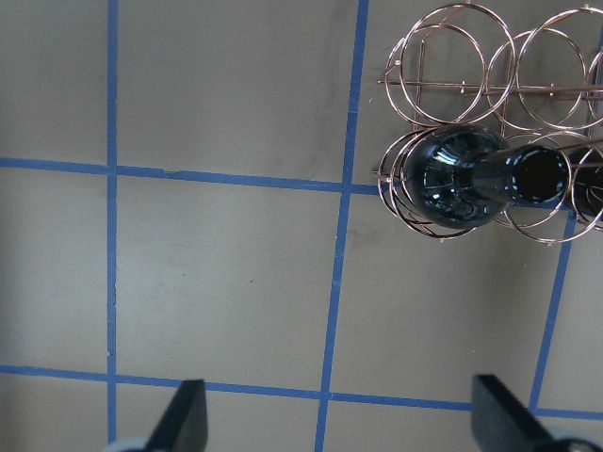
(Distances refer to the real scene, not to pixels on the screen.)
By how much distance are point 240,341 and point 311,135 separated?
24.0 cm

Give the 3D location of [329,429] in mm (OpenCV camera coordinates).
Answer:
(26, 241, 507)

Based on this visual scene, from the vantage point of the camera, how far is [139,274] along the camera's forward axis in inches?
18.71

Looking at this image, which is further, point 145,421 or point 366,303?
point 145,421

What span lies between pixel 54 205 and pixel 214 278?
0.19 metres

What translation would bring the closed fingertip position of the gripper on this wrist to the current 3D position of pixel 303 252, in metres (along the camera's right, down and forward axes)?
(-0.014, -0.028, 0.307)

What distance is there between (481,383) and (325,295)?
0.34m

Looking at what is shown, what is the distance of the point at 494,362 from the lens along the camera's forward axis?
487mm

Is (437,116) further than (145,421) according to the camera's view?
No

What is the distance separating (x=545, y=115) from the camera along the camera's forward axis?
17.09 inches

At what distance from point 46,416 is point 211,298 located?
0.25 m

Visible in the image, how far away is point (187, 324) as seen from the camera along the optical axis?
0.49 m

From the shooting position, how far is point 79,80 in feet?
1.43

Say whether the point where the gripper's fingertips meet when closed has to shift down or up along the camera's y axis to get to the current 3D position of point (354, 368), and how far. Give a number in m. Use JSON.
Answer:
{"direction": "down", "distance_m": 0.104}

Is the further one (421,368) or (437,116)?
(421,368)

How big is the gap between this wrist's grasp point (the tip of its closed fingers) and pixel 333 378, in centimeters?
35.5

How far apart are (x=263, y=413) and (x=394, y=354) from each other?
0.547ft

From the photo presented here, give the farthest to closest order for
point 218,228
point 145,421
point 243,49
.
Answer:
point 145,421, point 218,228, point 243,49

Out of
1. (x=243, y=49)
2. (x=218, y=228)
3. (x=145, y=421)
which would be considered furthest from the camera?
(x=145, y=421)

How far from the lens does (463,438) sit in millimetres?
506

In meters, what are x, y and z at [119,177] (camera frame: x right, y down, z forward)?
(-0.197, -0.048, 0.455)

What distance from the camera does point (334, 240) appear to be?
0.46 meters

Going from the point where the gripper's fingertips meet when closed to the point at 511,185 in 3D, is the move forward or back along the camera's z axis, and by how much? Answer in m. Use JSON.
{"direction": "forward", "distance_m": 0.041}

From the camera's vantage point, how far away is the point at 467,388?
49.3cm

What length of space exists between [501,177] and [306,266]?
11.31 inches

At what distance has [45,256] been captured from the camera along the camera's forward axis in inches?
18.64

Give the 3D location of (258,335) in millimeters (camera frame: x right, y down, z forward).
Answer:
(-54, 126, 486)
